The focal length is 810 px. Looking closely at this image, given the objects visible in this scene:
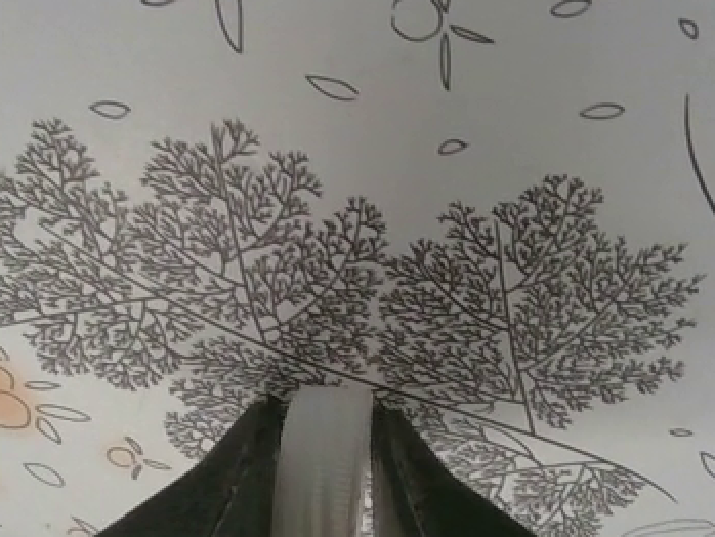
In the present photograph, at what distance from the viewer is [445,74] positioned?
11.5 centimetres

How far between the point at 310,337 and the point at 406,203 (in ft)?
0.099

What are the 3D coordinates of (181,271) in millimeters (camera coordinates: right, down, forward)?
(-29, 1, 134)

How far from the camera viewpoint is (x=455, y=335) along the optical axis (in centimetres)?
13.7

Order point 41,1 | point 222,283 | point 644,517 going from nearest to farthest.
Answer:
point 41,1
point 222,283
point 644,517

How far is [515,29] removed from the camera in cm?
11.1

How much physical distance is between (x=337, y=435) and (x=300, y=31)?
0.221 feet

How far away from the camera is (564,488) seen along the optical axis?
0.507ft

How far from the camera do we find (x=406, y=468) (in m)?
0.108

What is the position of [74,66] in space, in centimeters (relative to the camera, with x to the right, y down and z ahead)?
(-4.1, -2.9, 11.6)

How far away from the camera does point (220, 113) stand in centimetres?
11.9

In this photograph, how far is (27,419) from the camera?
15.3 cm

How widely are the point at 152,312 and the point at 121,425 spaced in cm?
2.8

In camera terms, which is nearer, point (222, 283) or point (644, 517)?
point (222, 283)

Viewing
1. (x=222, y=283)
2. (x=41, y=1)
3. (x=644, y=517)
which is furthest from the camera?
(x=644, y=517)

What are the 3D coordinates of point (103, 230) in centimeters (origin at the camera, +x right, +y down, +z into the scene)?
(-4.1, -0.6, 13.0)

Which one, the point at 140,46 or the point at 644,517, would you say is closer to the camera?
the point at 140,46

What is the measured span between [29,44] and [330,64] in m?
0.043

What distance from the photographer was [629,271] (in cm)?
12.9

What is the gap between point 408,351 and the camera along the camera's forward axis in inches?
5.49

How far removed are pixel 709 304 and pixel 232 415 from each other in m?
0.085

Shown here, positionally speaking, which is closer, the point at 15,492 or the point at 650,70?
the point at 650,70
